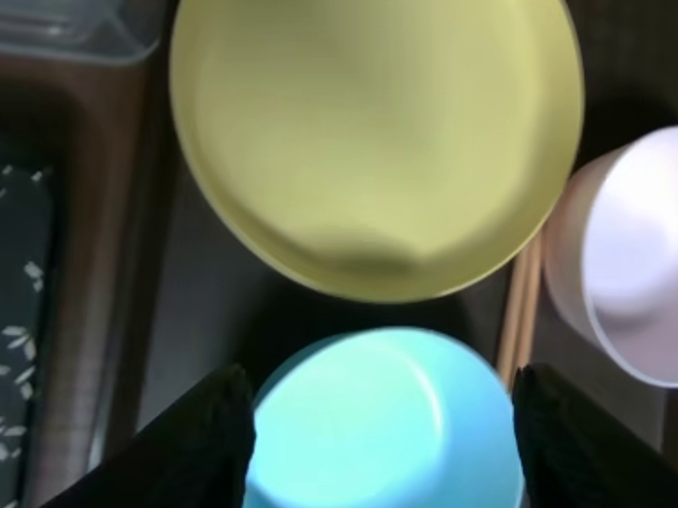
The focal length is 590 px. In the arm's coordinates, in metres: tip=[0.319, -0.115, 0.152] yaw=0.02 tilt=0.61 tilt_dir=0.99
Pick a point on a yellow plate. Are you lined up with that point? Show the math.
Yellow plate: at (375, 76)
Where the gripper would land, going straight down: (234, 278)
Error right in the picture ≈ 0.061 m
Error up in the picture ≈ 0.089 m
Picture right, in the arm's axes = (cos(yaw), sin(yaw)) = (cos(0.02), sin(0.02)) = (1.000, 0.020)
Picture up, in the arm's axes = (-sin(yaw), cos(yaw)) = (-0.020, 1.000)
Move = error right × picture right + error up × picture up = 0.061 × (1.000, 0.020) + 0.089 × (-0.020, 1.000) = (0.059, 0.090) m
Goal = tip + move = (0.319, -0.115) + (0.059, 0.090) = (0.378, -0.025) m
Distance to move = √(0.059² + 0.090²) = 0.108 m
Lined up (within 0.02 m)? 0.108 ≥ 0.02, so no
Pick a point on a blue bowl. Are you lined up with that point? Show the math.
Blue bowl: at (375, 420)
Where the gripper would land, going straight down: (234, 278)
Error right in the picture ≈ 0.063 m
Error up in the picture ≈ -0.065 m
Picture right, in the arm's axes = (cos(yaw), sin(yaw)) = (cos(0.02), sin(0.02)) = (1.000, 0.020)
Picture up, in the arm's axes = (-sin(yaw), cos(yaw)) = (-0.020, 1.000)
Move = error right × picture right + error up × picture up = 0.063 × (1.000, 0.020) + (-0.065) × (-0.020, 1.000) = (0.064, -0.064) m
Goal = tip + move = (0.319, -0.115) + (0.064, -0.064) = (0.383, -0.179) m
Distance to move = √(0.064² + (-0.064)²) = 0.091 m
Lined up (within 0.02 m)? 0.091 ≥ 0.02, so no
